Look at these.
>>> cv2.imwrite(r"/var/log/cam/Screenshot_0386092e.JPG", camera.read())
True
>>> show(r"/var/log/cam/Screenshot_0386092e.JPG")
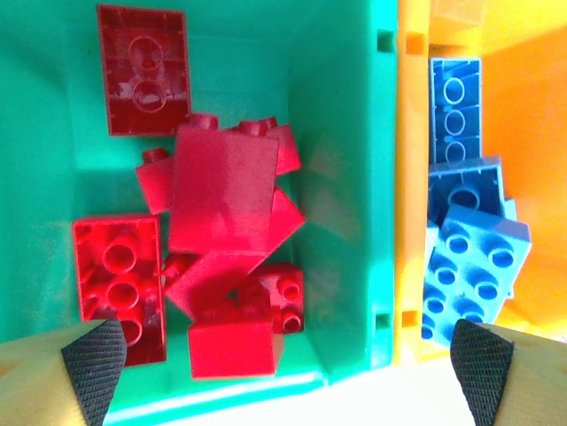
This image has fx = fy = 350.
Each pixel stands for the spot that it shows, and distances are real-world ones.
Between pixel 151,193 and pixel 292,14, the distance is 9.0 centimeters.
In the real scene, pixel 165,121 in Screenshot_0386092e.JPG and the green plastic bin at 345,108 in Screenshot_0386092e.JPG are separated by 7.1 centimeters, point to point.
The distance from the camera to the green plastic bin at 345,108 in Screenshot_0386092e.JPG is 11.9 centimeters.
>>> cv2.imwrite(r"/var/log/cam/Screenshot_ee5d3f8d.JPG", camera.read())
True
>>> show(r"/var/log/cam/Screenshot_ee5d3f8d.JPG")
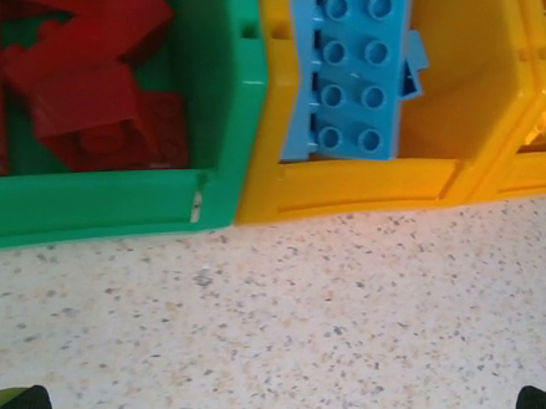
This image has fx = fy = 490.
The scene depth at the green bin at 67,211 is 16.0 centimeters.
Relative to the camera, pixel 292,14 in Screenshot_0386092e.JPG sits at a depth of 13.6 centimeters.
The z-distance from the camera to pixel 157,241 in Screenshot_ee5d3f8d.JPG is 20.8 centimeters.
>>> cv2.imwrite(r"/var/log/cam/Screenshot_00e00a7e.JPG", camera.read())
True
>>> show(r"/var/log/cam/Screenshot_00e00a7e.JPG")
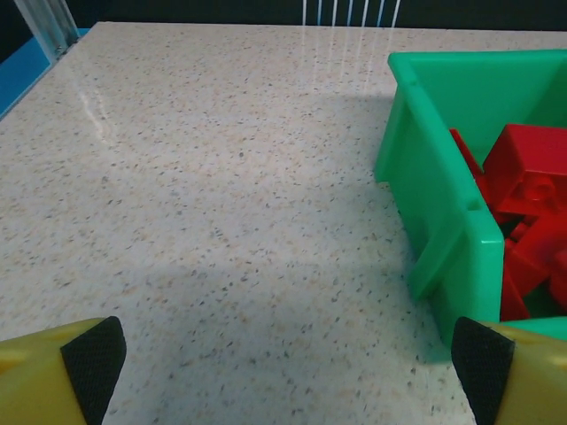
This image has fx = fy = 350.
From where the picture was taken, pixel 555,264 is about 16.6 centimeters away.
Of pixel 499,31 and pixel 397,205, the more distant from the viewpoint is pixel 499,31.
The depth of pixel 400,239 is 22.0 centimeters.
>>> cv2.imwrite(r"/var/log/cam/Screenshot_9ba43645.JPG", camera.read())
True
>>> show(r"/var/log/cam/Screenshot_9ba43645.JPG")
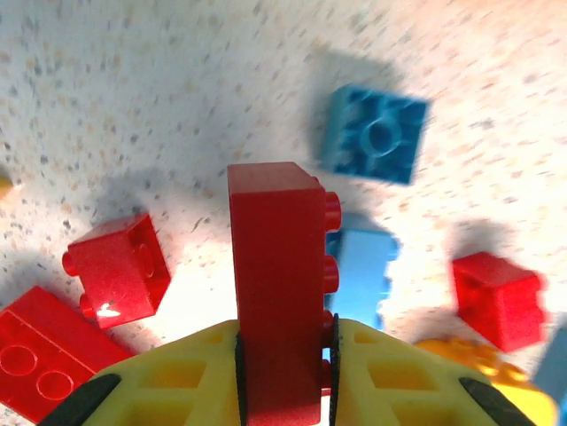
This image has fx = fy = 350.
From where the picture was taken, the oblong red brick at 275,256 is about 7.4 centimeters away.
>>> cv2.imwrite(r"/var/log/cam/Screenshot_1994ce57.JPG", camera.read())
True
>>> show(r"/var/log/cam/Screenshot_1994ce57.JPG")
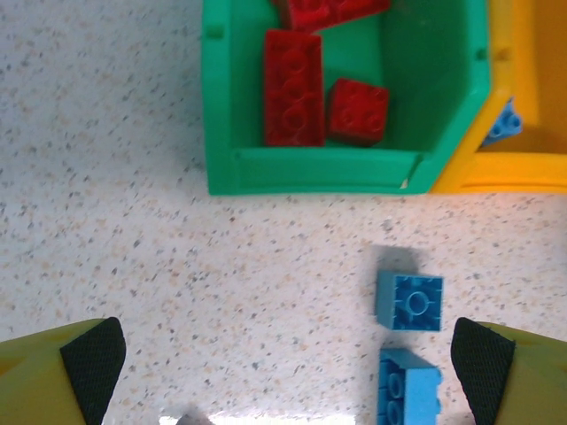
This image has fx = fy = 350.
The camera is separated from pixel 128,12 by 19.5 centimeters.
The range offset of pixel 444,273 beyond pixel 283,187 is 5.2 centimeters.
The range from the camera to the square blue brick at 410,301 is 20.1 centimeters.
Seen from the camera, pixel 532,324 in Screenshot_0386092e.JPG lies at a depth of 18.4 centimeters.
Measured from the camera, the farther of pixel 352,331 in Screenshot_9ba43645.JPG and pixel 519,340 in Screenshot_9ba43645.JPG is pixel 519,340 in Screenshot_9ba43645.JPG.
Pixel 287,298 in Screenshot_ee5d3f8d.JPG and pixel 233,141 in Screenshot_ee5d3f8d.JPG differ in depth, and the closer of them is pixel 233,141 in Screenshot_ee5d3f8d.JPG.
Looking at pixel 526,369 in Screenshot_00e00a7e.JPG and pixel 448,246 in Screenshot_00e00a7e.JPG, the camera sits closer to pixel 526,369 in Screenshot_00e00a7e.JPG.
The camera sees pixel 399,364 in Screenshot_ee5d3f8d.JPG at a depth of 24.7 centimeters.
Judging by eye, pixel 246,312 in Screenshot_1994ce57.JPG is 19.9 centimeters from the camera.
